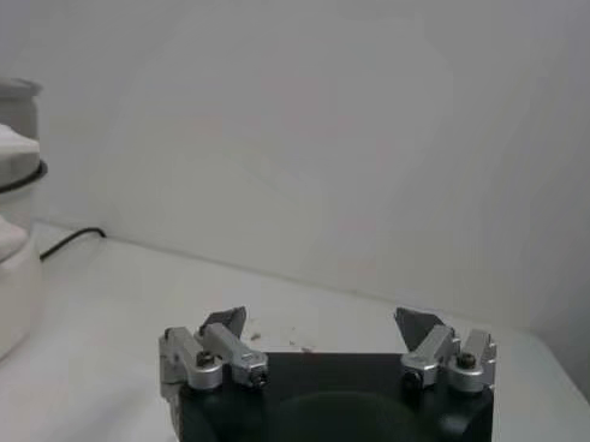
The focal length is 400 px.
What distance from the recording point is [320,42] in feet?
1.565

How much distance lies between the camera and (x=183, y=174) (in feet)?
1.852

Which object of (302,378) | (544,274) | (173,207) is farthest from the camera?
(173,207)

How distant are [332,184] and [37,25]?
0.467 metres

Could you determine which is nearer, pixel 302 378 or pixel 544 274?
pixel 302 378

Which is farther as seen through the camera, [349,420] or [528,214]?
[528,214]

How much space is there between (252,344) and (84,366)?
0.149 m

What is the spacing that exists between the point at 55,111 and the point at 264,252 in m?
0.370

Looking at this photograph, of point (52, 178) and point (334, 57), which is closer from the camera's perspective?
point (334, 57)

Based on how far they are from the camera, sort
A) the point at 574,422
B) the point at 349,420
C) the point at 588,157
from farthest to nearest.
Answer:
the point at 588,157, the point at 574,422, the point at 349,420

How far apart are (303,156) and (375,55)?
0.485 ft

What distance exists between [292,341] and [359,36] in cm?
35.3

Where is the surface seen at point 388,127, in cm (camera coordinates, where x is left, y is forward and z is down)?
(-11.4, 48.4, -11.3)

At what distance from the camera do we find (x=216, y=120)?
0.532 metres

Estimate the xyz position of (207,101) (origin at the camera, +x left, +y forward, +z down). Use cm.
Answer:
(11.6, 52.9, -15.7)

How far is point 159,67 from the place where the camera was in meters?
0.533

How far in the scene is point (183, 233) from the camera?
590 mm

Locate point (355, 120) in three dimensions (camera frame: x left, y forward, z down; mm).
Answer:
(-74, 491, -123)

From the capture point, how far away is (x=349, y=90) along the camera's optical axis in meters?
0.483

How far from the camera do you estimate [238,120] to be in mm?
525

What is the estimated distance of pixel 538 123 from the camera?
44.6cm

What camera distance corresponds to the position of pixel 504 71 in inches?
17.32

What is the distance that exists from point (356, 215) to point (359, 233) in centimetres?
2.5
